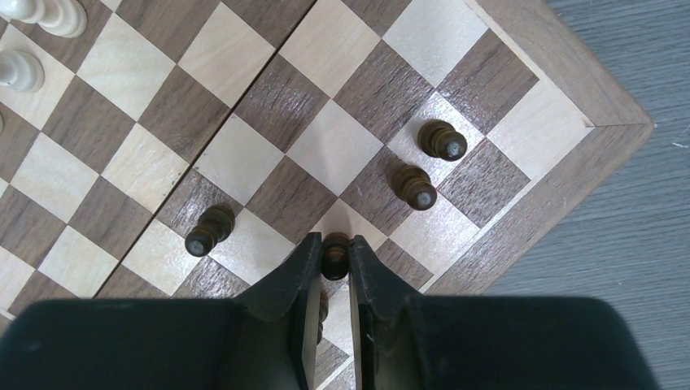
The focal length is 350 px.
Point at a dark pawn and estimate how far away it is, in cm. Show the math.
Location: (211, 231)
Opposite edges: (197, 223), (222, 240)
Size in the image = sqrt((222 - 197)^2 + (240 - 223)^2) = 30 px
Real size: about 1.2 cm
Distance from the camera = focal length * real size / size in the image = 350 * 1.2 / 30 = 14.0 cm
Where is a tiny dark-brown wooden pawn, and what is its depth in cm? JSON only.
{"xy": [412, 187], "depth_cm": 13.1}
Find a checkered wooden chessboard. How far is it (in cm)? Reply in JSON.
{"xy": [240, 103], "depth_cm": 14.6}
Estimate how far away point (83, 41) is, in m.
0.14
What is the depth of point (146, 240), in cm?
16.3
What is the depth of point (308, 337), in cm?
8.7
